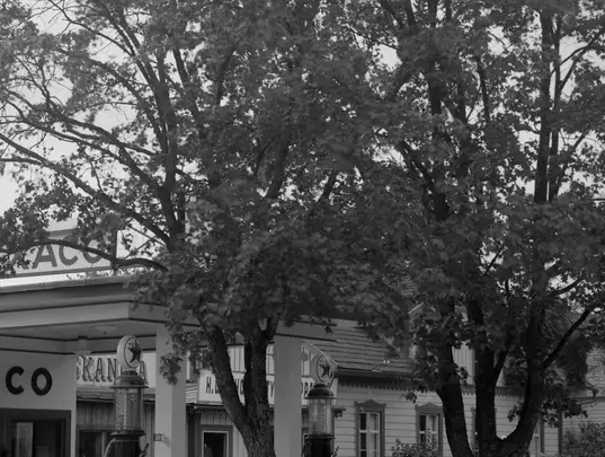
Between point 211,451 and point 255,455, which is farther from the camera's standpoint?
point 211,451

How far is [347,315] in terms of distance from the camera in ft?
47.2

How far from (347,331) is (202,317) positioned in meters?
29.2

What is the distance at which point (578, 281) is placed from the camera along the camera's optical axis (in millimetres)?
16924

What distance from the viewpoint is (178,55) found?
46.0 ft

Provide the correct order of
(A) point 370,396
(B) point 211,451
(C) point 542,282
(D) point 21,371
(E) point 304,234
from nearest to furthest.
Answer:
1. (E) point 304,234
2. (C) point 542,282
3. (D) point 21,371
4. (B) point 211,451
5. (A) point 370,396

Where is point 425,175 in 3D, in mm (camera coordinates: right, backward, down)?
(1301, -15829, -562)

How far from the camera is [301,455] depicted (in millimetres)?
19676

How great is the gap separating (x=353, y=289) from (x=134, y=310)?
4327 millimetres

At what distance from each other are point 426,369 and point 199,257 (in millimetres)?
4536

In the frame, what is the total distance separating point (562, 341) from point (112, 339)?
6.11 metres

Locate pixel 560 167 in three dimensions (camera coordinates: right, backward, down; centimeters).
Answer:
(289, -1662, -68)

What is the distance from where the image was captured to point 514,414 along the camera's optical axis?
19340mm

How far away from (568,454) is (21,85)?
1428 inches

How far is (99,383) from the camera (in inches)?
1223

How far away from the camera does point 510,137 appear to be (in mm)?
15872

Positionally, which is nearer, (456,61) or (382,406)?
(456,61)

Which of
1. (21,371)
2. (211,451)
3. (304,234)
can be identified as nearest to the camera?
(304,234)

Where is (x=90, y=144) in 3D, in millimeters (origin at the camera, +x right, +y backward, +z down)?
(-2140, -15413, -846)

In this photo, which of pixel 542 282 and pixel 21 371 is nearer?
pixel 542 282

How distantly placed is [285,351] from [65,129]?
488 cm

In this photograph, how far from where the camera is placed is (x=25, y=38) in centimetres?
1428

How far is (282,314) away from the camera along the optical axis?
13254 millimetres
